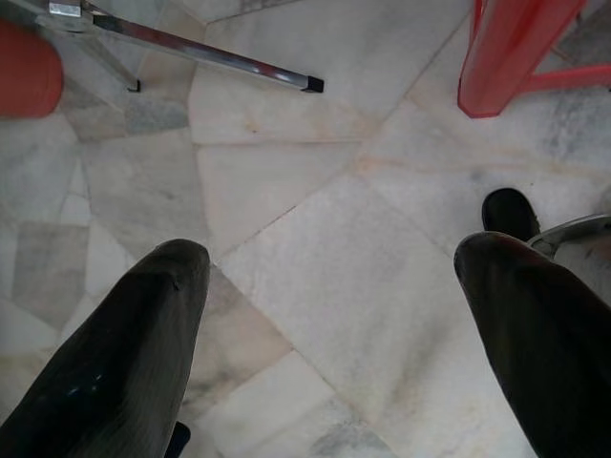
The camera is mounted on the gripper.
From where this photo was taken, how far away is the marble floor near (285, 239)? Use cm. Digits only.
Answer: 69.4
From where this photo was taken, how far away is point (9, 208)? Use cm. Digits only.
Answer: 96.1
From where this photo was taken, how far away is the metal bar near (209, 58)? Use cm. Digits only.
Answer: 52.8
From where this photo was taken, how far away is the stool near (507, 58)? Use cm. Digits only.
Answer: 37.2
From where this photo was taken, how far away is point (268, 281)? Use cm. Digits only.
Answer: 71.3
